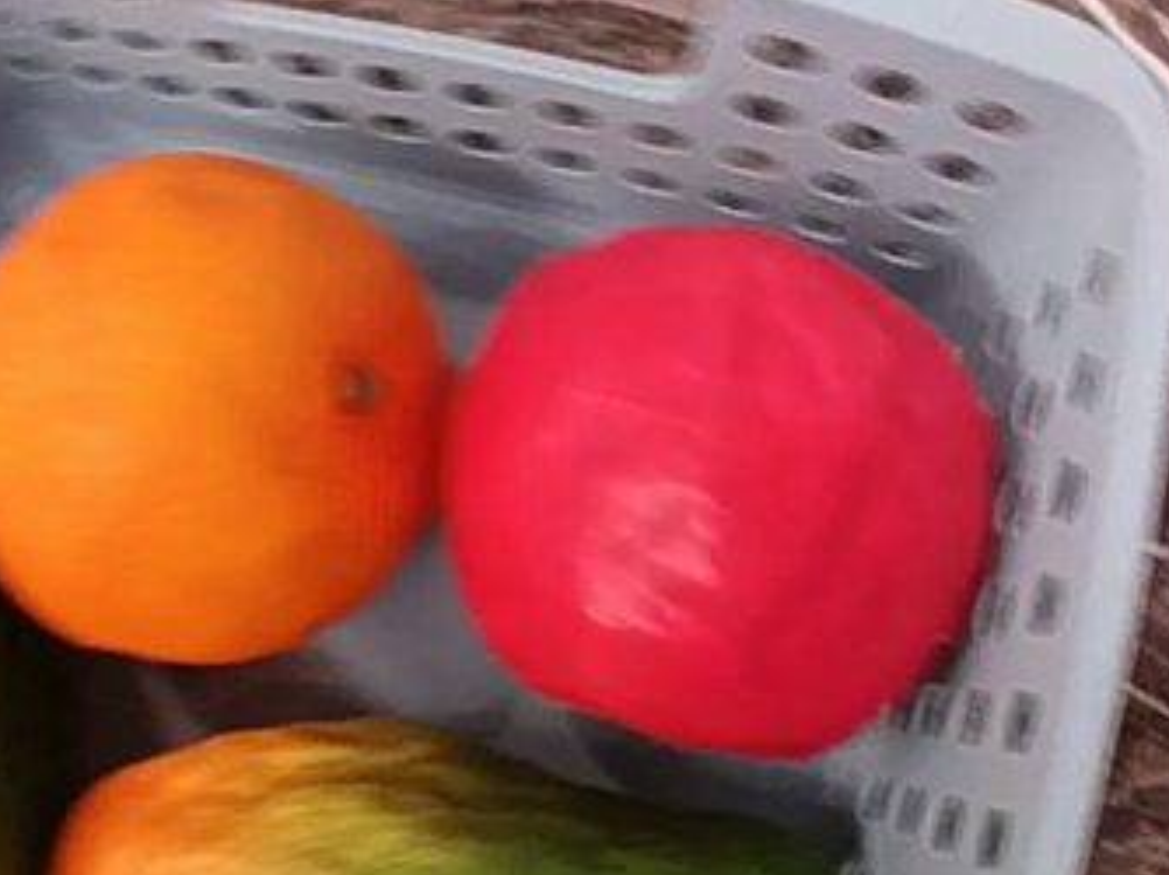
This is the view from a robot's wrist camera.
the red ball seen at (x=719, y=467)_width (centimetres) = 7.1
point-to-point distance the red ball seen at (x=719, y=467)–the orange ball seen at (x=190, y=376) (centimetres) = 6.7
